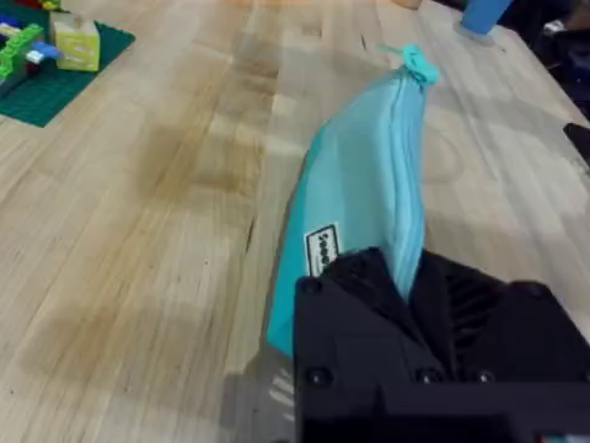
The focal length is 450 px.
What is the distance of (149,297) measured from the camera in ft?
0.750

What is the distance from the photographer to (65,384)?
187 mm

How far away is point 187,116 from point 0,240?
16.9 cm

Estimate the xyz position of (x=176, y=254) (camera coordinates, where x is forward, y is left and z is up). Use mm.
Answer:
(254, 68, -19)

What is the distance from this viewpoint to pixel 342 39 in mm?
572

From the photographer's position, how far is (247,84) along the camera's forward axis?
41.7 cm

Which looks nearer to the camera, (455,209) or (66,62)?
(66,62)

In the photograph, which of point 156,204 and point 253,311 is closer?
point 253,311

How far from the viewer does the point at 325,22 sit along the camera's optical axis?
0.596 meters

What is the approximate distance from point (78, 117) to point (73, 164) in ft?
0.165

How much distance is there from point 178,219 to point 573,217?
0.373 m

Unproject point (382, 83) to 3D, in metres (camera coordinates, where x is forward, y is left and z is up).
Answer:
(0.273, -0.053, 0.084)

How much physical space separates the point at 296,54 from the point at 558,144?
33.5cm

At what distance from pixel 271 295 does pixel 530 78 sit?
0.645m

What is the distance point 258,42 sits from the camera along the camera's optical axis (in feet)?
1.602

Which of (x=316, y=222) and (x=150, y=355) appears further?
(x=316, y=222)

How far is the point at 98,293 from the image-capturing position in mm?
221

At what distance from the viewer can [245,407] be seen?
204 millimetres

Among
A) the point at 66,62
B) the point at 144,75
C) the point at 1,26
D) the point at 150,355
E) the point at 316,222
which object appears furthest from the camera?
the point at 144,75

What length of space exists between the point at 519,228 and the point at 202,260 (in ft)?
0.918

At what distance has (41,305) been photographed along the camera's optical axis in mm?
207

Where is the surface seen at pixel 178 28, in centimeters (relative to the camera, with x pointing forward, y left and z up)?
(45.2, 11.8, 19.4)

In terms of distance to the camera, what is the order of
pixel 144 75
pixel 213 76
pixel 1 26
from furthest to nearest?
1. pixel 213 76
2. pixel 144 75
3. pixel 1 26
